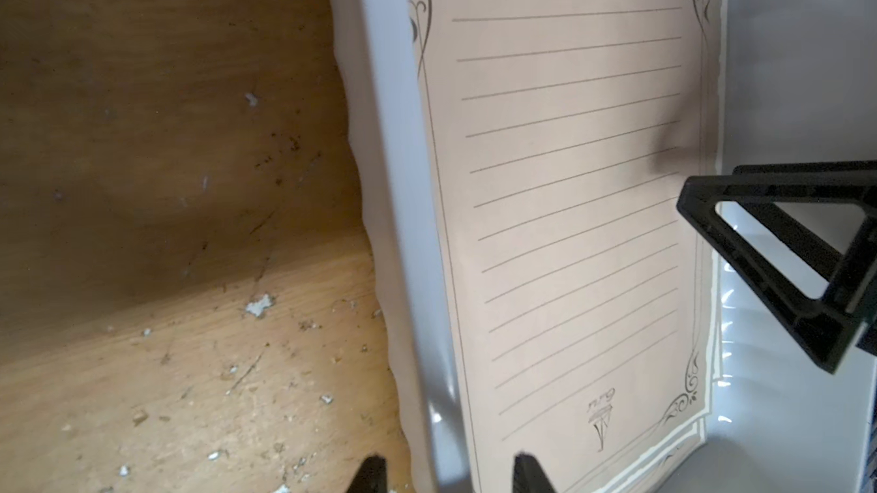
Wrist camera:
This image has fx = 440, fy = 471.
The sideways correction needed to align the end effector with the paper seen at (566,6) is 5 centimetres to the right.
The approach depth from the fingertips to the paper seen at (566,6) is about 12 centimetres.
